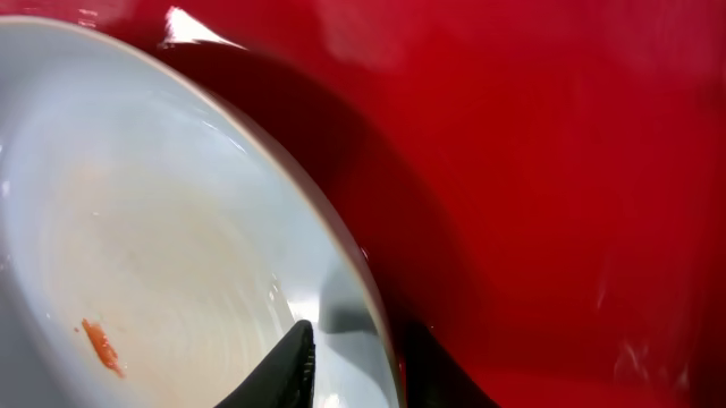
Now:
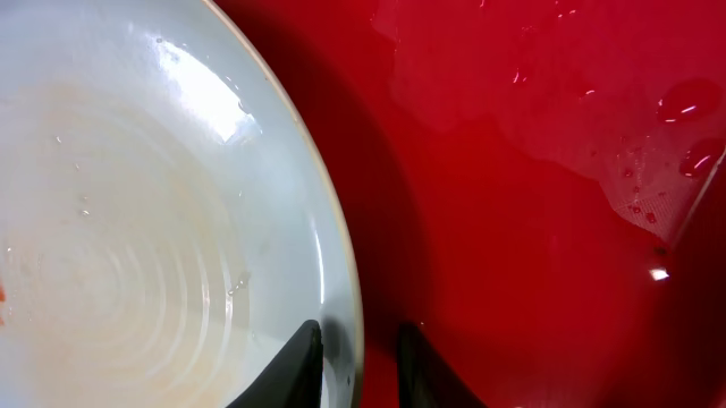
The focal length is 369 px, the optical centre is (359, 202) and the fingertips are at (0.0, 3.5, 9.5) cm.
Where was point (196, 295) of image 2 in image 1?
[242, 308]
